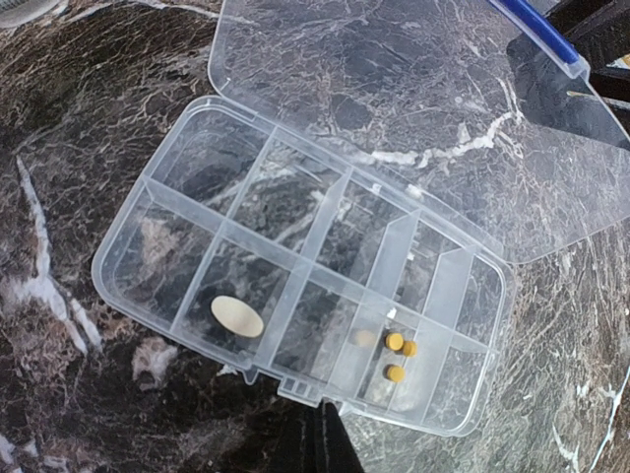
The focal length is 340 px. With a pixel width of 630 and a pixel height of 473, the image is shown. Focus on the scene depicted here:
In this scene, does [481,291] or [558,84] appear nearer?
[558,84]

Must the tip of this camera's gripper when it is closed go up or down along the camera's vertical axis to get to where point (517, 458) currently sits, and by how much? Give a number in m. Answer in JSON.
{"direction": "down", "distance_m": 0.052}

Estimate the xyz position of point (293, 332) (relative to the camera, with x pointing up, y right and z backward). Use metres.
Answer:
(-0.029, -0.004, -0.100)

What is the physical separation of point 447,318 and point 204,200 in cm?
9.6

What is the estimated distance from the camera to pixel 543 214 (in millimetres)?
151

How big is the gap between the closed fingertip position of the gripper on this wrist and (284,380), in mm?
15

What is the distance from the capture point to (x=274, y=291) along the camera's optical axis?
0.101m

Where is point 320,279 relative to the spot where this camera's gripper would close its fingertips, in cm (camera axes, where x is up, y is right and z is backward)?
(4.1, 0.2, -1.3)

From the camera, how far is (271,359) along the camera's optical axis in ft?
0.304

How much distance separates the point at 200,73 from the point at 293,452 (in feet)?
0.402

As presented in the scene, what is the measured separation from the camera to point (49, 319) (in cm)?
7.9

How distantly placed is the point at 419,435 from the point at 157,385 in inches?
3.64

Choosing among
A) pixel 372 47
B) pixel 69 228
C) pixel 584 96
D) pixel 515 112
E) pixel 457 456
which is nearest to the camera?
pixel 584 96

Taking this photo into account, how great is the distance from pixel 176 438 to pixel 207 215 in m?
0.069

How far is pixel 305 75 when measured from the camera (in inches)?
4.83

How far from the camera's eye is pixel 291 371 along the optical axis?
0.315 ft

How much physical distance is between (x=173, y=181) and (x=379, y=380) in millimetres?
93

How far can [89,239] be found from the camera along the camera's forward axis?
0.088m

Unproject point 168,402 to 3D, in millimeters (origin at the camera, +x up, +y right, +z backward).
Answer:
(-48, -40, -85)

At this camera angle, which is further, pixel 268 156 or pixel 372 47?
pixel 372 47

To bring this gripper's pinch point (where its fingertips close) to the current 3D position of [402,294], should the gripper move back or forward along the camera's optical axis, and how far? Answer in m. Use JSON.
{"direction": "forward", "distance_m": 0.022}

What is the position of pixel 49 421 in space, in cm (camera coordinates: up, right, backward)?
(-5.6, -7.8, -7.2)

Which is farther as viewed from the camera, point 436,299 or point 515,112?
point 515,112

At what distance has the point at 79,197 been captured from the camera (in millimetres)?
89

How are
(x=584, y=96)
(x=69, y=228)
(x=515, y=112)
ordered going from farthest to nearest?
(x=515, y=112) → (x=69, y=228) → (x=584, y=96)

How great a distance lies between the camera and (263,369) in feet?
0.305

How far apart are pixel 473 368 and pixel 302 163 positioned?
104mm
